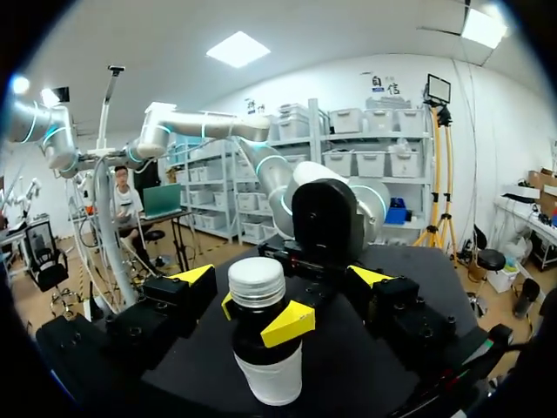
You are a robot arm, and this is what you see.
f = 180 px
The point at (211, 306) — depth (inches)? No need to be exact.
13
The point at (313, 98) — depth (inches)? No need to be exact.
64
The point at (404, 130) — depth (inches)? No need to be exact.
51
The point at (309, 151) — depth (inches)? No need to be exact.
80
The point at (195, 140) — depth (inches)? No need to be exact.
122
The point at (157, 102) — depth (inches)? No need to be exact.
106
